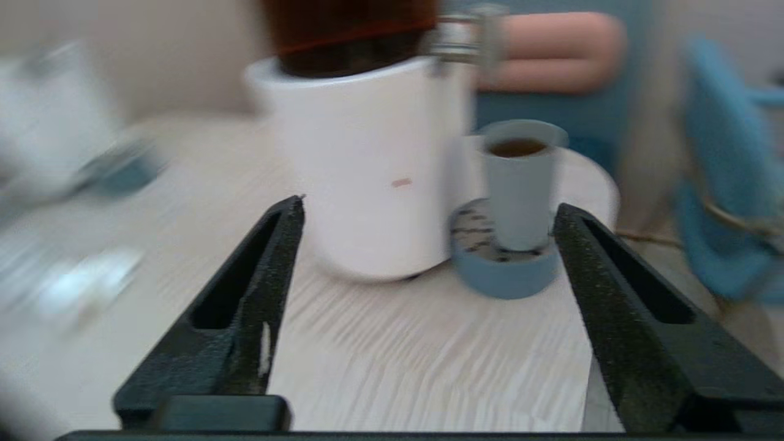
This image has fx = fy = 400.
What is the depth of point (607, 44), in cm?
103.7
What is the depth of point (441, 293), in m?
0.464
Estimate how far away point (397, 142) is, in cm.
37.1
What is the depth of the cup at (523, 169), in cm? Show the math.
Physical size ≈ 13.3 cm
Edges: (520, 251), (525, 120)
Apparent size = sqrt((525 - 520)^2 + (251 - 120)^2) = 131 px
Depth = focal length * physical size / apparent size = 400 * 13.3 / 131 = 40.6 cm
